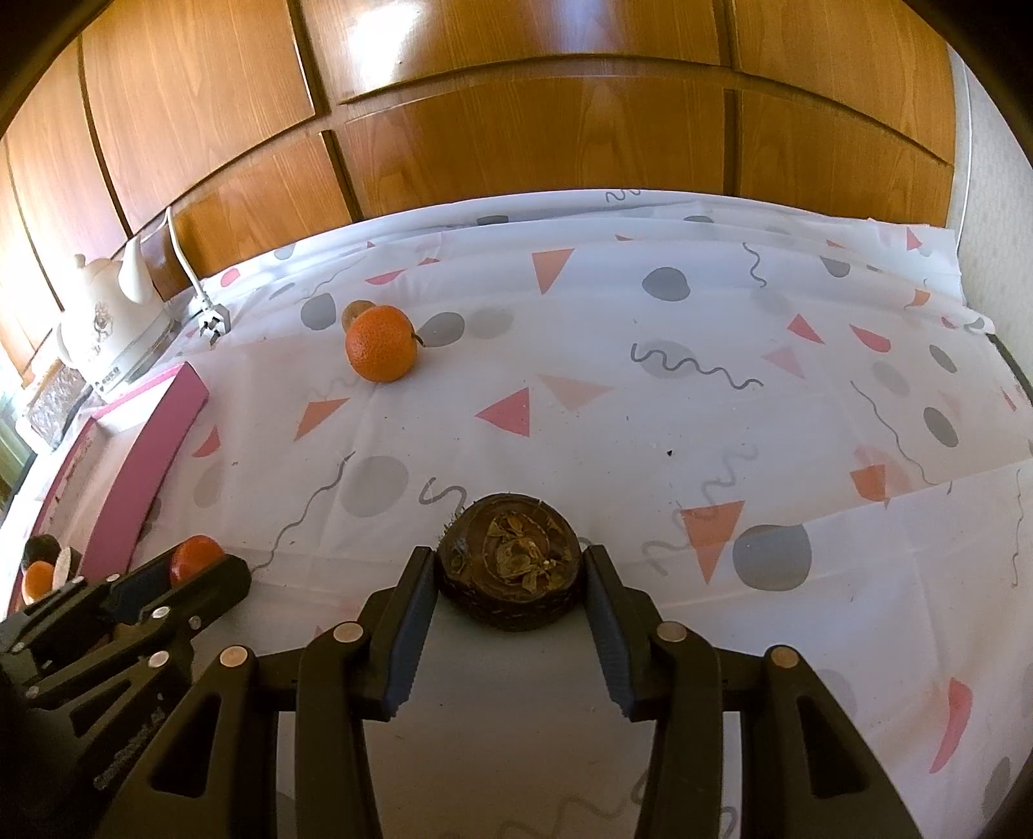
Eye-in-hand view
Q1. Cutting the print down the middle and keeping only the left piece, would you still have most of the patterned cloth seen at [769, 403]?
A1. no

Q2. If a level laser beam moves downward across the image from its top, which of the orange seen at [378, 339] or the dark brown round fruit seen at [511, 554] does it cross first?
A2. the orange

